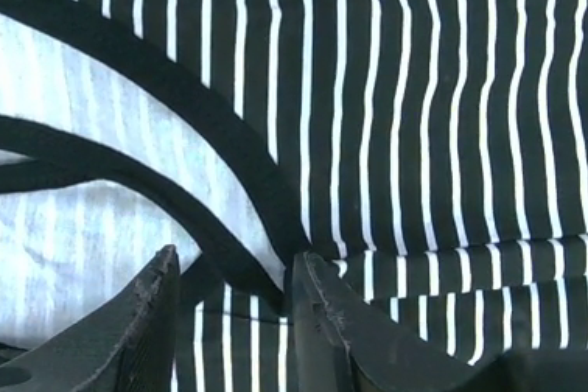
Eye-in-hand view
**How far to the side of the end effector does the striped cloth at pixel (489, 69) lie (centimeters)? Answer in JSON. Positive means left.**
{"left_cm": -7.7}

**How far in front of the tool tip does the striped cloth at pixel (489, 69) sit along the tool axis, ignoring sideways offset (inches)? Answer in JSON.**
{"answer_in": 2.6}

